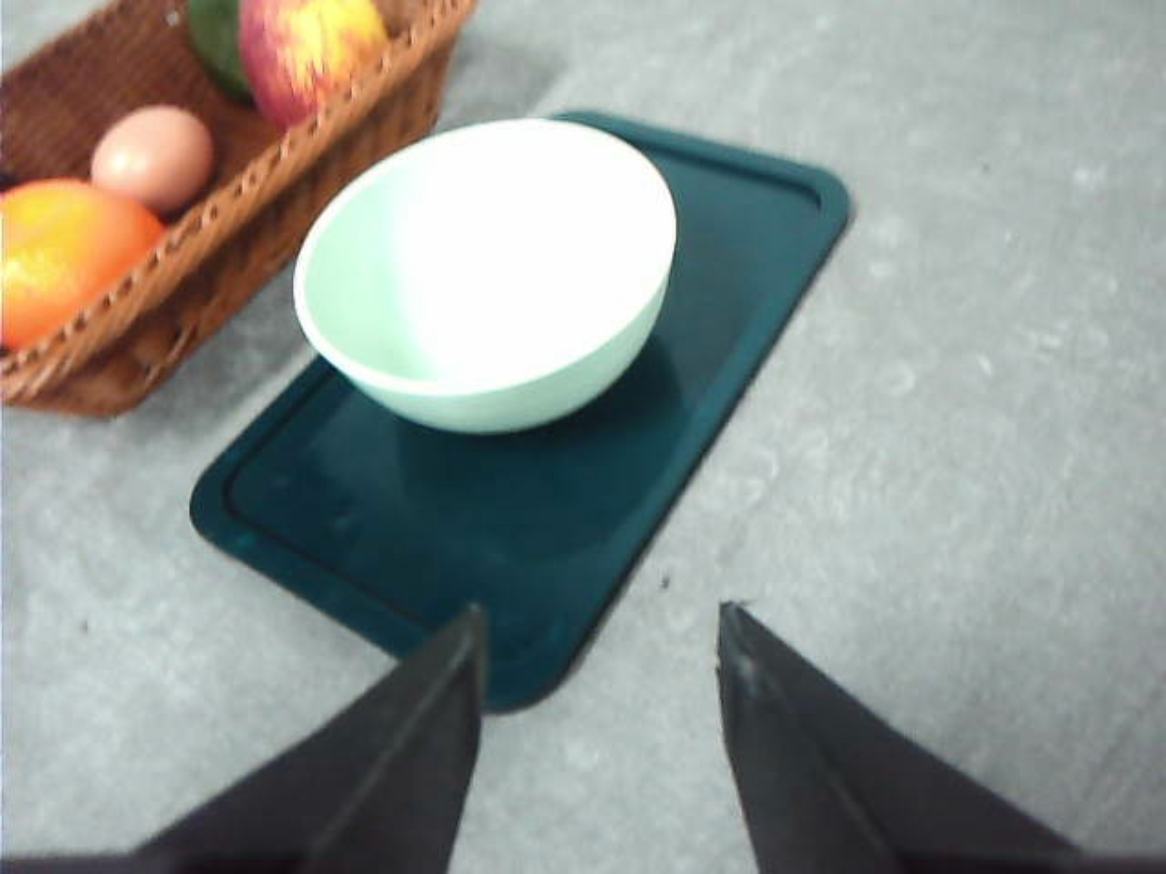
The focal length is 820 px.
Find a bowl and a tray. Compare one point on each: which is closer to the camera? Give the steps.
Bowl: at (483, 274), depth ≈ 34.2 cm
Tray: at (549, 528), depth ≈ 28.7 cm
Compare the depths: 28.7 < 34.2
Answer: tray
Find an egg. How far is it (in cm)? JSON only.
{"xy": [155, 153], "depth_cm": 37.4}
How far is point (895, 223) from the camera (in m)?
0.35
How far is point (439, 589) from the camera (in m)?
0.28
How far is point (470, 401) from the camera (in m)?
0.26
